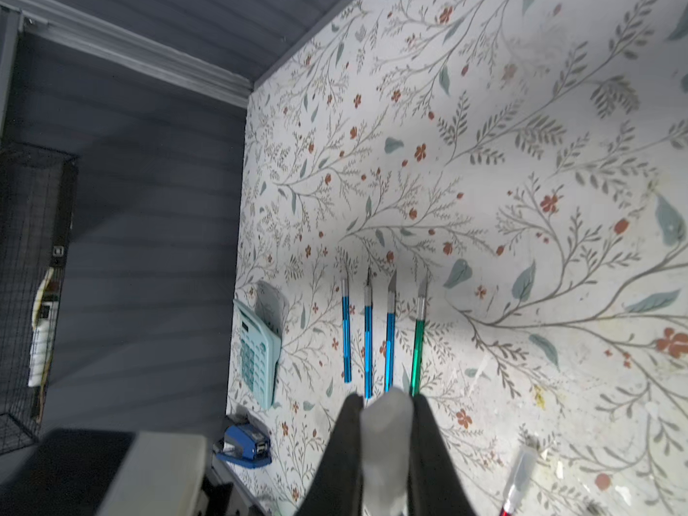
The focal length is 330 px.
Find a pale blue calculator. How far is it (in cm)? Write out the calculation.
Location: (255, 345)
Edges: (256, 314), (265, 409)
Span in pixels = sqrt((265 - 256)**2 + (409 - 314)**2) = 95 px
Actual span ~ 14.6 cm
Depth = focal length * actual span / span in pixels = 330 * 14.6 / 95 = 50.7 cm
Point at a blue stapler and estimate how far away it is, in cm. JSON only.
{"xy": [246, 443], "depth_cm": 52.1}
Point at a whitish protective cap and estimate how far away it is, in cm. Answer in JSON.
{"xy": [384, 436], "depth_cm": 8.0}
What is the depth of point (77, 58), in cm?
58.4
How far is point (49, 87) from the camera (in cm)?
55.6
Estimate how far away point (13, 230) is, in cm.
51.1
